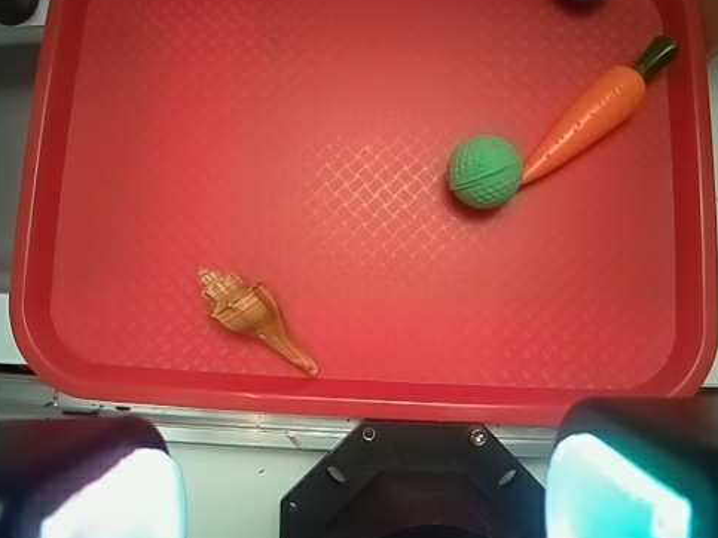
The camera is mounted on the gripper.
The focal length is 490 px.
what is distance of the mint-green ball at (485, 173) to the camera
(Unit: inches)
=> 10.8 in
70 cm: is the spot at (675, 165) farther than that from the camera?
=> no
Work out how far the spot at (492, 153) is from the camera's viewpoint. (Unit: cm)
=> 27.6 cm
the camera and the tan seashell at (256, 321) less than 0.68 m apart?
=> yes
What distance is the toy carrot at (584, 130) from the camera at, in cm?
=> 28.6 cm
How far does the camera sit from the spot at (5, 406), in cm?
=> 30.0 cm
